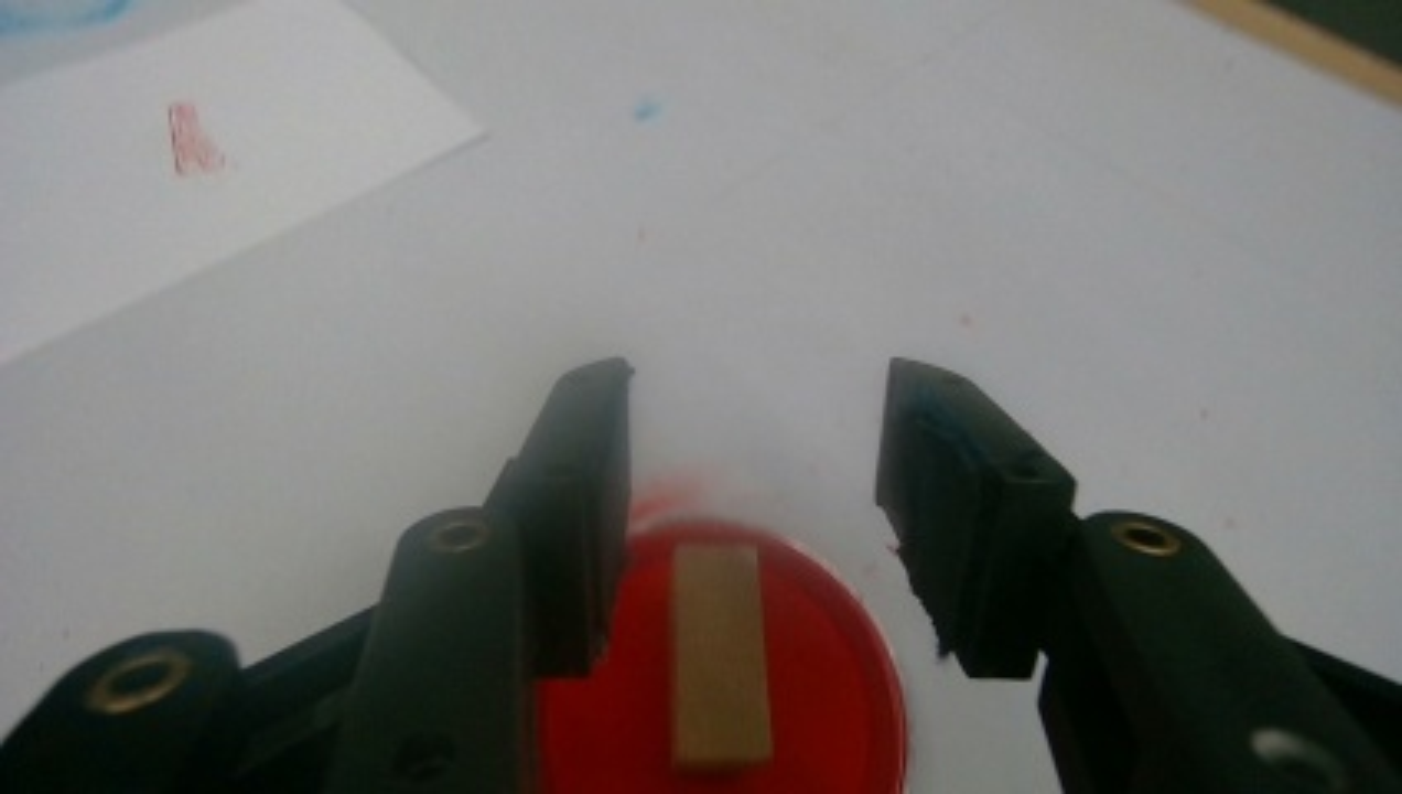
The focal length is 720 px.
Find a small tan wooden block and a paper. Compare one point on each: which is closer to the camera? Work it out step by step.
Small tan wooden block: at (722, 739), depth ~ 12.1 cm
Paper: at (193, 140), depth ~ 21.7 cm
Depths: 12.1 < 21.7
Closer to the camera: small tan wooden block
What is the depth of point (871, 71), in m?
0.282
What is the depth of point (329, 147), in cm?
22.2
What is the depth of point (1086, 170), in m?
0.266
